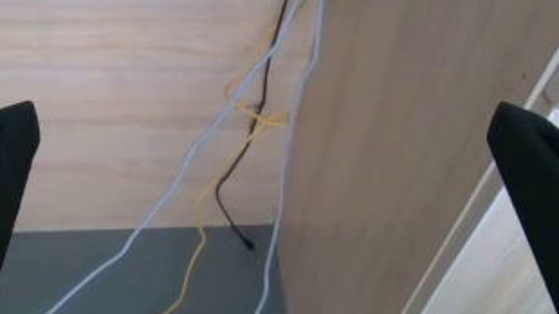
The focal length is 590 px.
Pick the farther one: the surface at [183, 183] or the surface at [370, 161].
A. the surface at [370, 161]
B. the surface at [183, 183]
B
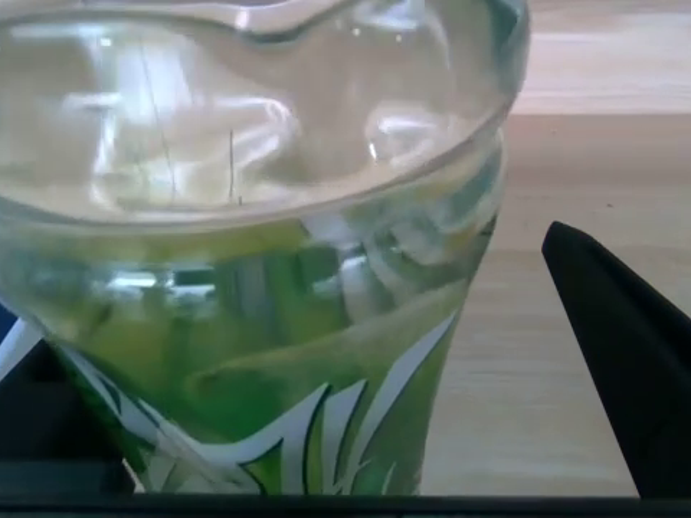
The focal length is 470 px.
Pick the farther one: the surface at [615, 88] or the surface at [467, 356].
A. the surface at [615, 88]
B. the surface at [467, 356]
A
